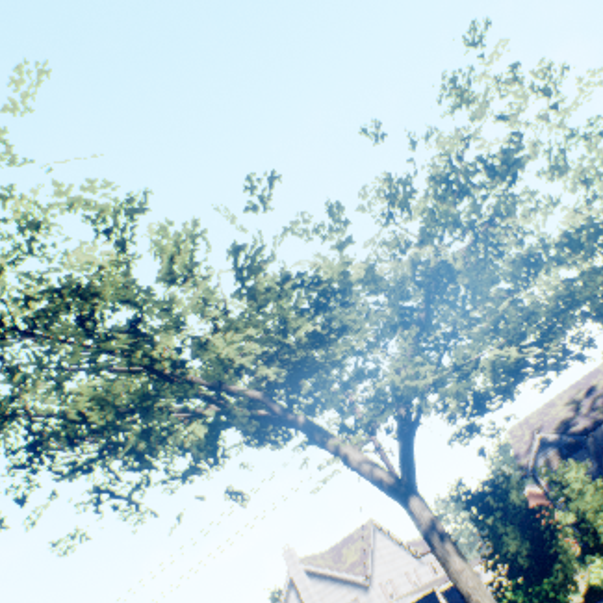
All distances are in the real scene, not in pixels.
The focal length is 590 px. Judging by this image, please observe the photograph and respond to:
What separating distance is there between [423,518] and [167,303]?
19.6 feet

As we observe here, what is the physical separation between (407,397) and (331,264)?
141 inches

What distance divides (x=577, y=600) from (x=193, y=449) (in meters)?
27.9

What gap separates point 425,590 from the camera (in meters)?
41.8

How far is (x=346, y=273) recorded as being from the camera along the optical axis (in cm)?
1233

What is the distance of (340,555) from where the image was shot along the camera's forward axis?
50034mm

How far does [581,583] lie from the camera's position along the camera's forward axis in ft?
104

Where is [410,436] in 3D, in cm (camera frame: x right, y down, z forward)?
(215, 265, 1118)

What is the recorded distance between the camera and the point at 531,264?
1025 centimetres

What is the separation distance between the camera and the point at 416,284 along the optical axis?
11.9 metres

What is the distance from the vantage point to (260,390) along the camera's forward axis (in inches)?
553

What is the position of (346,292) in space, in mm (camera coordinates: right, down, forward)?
(1008, -163, 12667)

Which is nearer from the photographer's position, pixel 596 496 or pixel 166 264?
pixel 166 264

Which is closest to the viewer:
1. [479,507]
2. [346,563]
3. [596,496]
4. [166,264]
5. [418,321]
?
[166,264]

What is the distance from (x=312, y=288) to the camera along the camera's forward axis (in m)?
12.7

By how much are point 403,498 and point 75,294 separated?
21.4 feet

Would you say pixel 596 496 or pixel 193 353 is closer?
pixel 193 353

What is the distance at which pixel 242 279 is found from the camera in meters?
10.8

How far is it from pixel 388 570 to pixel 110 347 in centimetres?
4643

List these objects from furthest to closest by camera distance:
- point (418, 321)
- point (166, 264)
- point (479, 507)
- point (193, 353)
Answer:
point (479, 507), point (418, 321), point (193, 353), point (166, 264)

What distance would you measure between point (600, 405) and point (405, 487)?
37752mm

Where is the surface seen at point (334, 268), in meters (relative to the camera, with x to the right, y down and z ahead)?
(0.79, -0.69, 13.04)
